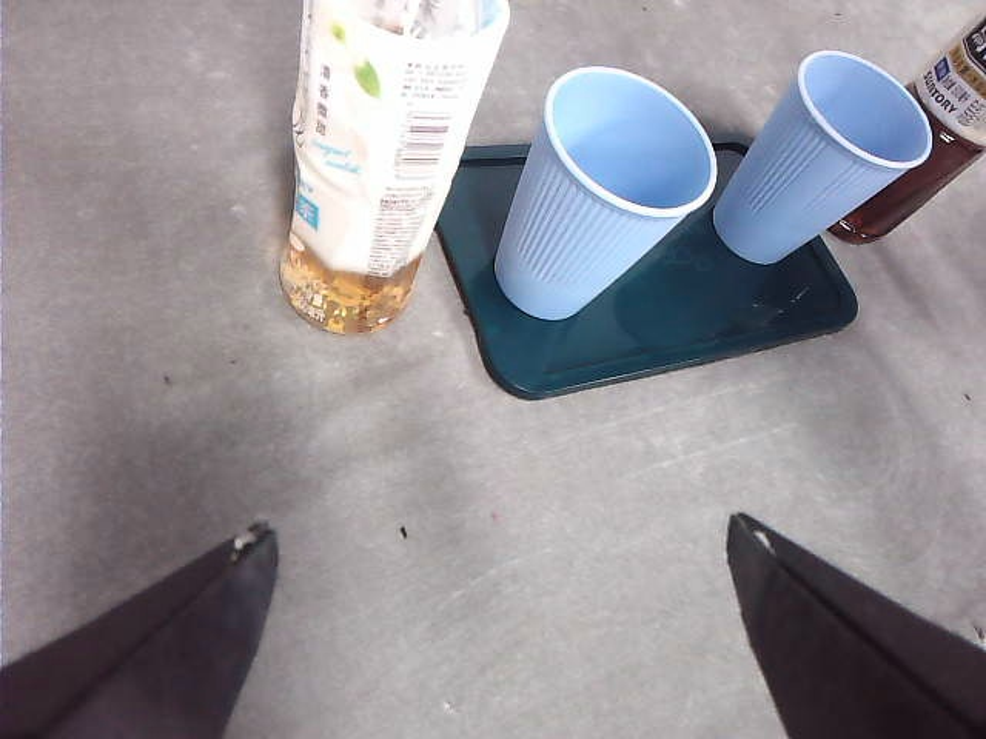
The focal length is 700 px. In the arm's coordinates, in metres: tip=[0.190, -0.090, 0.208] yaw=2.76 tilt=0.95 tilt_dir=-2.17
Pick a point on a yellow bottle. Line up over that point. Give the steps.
Yellow bottle: at (378, 154)
Going straight down, the gripper lands at: (373, 697)
Error right in the picture: about -0.029 m
Error up in the picture: about 0.156 m
Picture right, in the arm's axes = (cos(yaw), sin(yaw)) = (cos(2.76), sin(2.76)) = (-0.928, 0.372)
Picture up, in the arm's axes = (-sin(yaw), cos(yaw)) = (-0.372, -0.928)
Move = error right * picture right + error up * picture up = -0.029 * (-0.928, 0.372) + 0.156 * (-0.372, -0.928) = (-0.031, -0.156) m
Goal = tip + move = (0.190, -0.090) + (-0.031, -0.156) = (0.159, -0.246) m
Length of the move = sqrt((-0.031)^2 + (-0.156)^2) = 0.159 m
Lined up before the move (within 0.02 m)? 0.159 >= 0.02, so no
